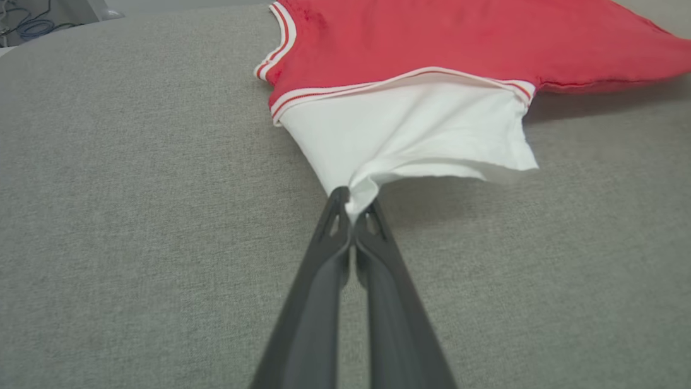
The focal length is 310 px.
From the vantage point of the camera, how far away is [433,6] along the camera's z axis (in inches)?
13.41

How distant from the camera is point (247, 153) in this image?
0.712 ft

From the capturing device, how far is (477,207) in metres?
0.20

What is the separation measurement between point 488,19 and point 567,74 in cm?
11.6

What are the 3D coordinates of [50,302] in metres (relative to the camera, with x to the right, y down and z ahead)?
(-0.165, 0.061, 0.166)

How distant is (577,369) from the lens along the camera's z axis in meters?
0.17

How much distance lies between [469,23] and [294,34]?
184mm

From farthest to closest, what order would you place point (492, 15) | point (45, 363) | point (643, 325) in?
1. point (492, 15)
2. point (643, 325)
3. point (45, 363)

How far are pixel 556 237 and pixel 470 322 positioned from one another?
0.267ft

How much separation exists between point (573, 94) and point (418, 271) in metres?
0.22

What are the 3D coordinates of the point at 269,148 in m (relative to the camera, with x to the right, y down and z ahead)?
(-0.055, -0.034, 0.220)

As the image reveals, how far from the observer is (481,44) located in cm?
28.3

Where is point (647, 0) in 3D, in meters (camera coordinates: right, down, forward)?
(0.429, -0.275, 0.401)

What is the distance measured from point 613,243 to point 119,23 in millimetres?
498

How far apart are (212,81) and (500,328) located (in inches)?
10.84

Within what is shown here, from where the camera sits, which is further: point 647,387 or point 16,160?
point 16,160

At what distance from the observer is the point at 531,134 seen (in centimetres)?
23.4

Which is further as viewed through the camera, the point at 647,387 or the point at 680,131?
the point at 680,131

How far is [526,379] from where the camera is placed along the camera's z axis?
0.542ft

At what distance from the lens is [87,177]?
0.672ft

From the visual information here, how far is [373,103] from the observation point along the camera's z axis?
17.6 centimetres

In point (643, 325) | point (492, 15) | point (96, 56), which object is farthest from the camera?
point (492, 15)

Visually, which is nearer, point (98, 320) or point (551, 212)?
point (98, 320)
